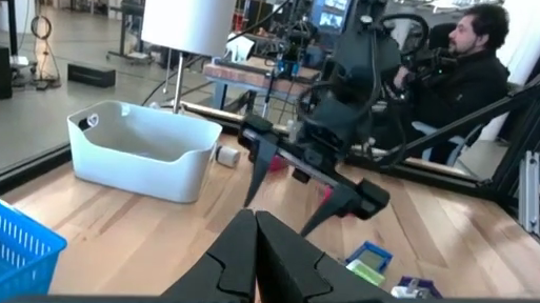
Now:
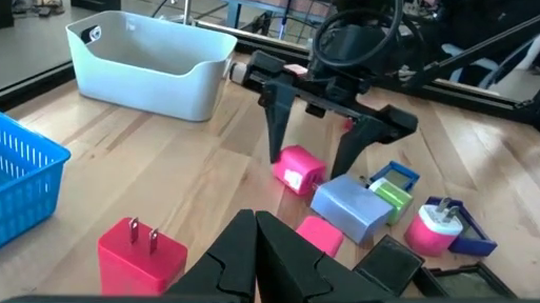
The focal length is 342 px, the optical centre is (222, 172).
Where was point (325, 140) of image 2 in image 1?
[305, 218]
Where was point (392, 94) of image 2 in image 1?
[365, 171]
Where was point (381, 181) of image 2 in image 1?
[356, 262]
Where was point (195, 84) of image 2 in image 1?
[183, 170]
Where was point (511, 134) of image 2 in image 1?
[476, 210]
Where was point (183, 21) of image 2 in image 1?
[173, 108]
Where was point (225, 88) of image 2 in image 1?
[211, 170]
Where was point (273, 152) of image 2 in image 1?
hidden
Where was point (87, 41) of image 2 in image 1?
[85, 128]
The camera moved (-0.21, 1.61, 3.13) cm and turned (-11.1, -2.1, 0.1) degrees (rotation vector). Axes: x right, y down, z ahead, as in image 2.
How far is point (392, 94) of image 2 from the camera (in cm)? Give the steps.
Same point in image 1: (365, 171)
Lens distortion: small
Corrected for the turn = (365, 171) rotated by (11.1, 2.1, -0.1) degrees = (383, 103)
Disparity in x = 383 - 392 = -9 px, too small to triangulate
Depth ≈ 68.4 cm
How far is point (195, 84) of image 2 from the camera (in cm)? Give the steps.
Same point in image 1: (183, 170)
Lens distortion: small
Corrected for the turn = (183, 170) rotated by (11.1, 2.1, -0.1) degrees = (195, 103)
Disparity in y = 103 - 84 = 19 px
Pixels from centre = 103 - 172 = -69 px
Depth = (focal length × move down - pixels from centre × move ahead) / disparity = (342 × 1.61 - (-69) × 3.13) / 19 = (550.62 - (-215.97)) / 19 = 766.59 / 19 = 40.3 cm
